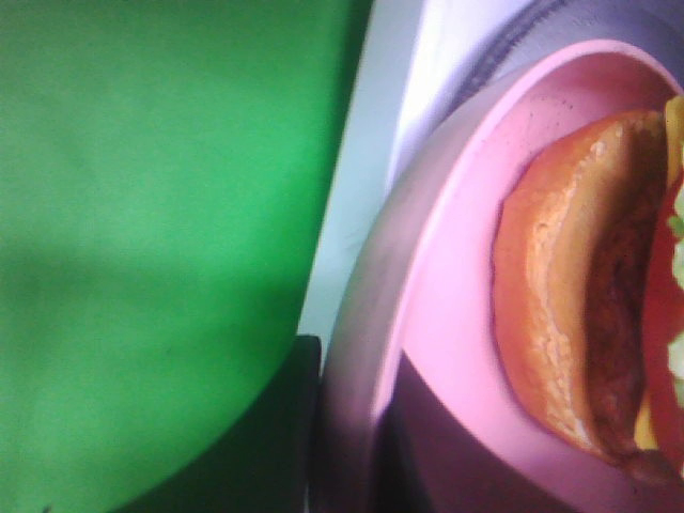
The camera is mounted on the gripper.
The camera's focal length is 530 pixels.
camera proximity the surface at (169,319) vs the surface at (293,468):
the surface at (293,468)
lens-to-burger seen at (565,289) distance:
14.0 centimeters
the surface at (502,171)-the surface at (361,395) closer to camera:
the surface at (361,395)
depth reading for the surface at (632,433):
14.1 centimeters
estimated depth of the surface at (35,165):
13.7 centimeters
